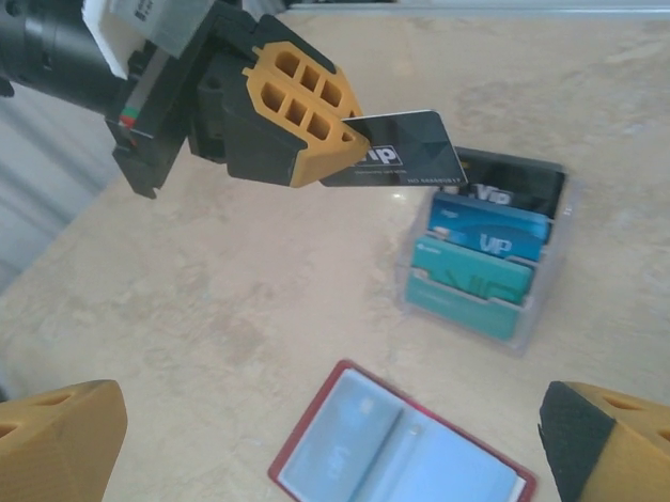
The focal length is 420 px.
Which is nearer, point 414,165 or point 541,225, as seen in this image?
point 414,165

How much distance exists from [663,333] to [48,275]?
69.0 cm

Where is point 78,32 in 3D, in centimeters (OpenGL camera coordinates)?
(-10.1, 8.6, -16.3)

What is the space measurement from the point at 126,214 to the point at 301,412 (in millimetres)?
413

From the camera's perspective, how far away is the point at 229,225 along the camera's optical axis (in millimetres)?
498

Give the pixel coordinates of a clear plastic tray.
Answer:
[548, 276]

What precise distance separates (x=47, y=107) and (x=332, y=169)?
0.625m

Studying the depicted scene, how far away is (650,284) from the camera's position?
0.300 metres

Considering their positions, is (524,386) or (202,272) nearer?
(524,386)

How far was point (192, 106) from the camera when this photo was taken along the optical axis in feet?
0.562

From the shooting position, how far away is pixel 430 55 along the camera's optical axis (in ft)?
1.780

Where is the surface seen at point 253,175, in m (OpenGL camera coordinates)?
(-0.039, 0.036, -0.203)

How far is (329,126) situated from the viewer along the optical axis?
0.607 feet

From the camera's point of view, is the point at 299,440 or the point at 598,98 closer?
the point at 299,440

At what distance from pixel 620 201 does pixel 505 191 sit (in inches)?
4.22

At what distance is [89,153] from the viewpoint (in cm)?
68.0

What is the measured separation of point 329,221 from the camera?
1.459ft

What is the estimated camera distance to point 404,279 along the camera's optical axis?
374 mm
